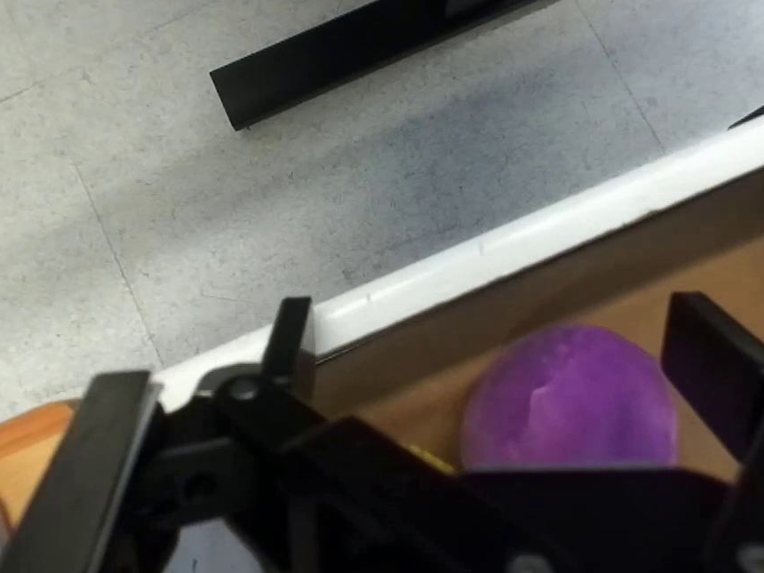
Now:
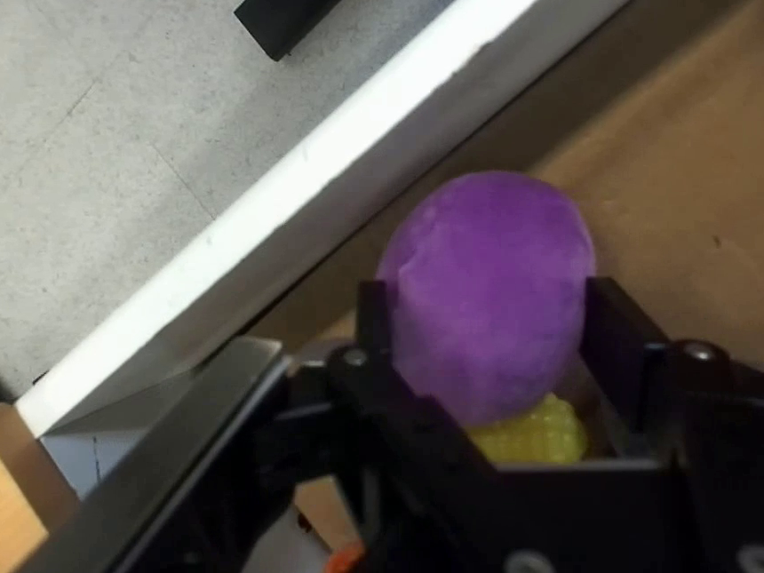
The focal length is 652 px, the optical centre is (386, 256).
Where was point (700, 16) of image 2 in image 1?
[729, 233]
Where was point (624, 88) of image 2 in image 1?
[663, 269]
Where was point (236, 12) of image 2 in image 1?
[211, 74]
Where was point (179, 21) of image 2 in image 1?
[149, 61]
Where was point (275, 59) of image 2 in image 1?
[236, 128]
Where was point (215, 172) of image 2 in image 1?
[135, 213]
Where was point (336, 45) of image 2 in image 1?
[298, 135]
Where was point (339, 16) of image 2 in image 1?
[310, 111]
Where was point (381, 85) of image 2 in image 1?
[556, 215]
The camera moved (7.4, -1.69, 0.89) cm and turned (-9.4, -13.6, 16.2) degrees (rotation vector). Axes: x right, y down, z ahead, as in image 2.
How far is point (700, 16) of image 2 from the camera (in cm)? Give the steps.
Same point in image 1: (729, 233)
Lens distortion: small
Without the rotation = (729, 233) rotated by (9.4, 13.6, -16.2) degrees = (933, -31)
Shift in x = 933 - 700 = 233 px
Pixels from centre = 933 - 386 = 547 px
Depth = (focal length · move right - pixels from centre · move ahead) / shift = (652 · 7.4 - 547 · 0.89) / 233 = (4824.8 - 486.83) / 233 = 4337.97 / 233 = 18.6 cm
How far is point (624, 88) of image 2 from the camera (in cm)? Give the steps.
Same point in image 1: (663, 269)
Lens distortion: small
Without the rotation = (663, 269) rotated by (9.4, 13.6, -16.2) degrees = (852, 40)
Shift in x = 852 - 624 = 228 px
Pixels from centre = 852 - 386 = 466 px
Depth = (focal length · move right - pixels from centre · move ahead) / shift = (652 · 7.4 - 466 · 0.89) / 228 = (4824.8 - 414.74) / 228 = 4410.06 / 228 = 19.3 cm
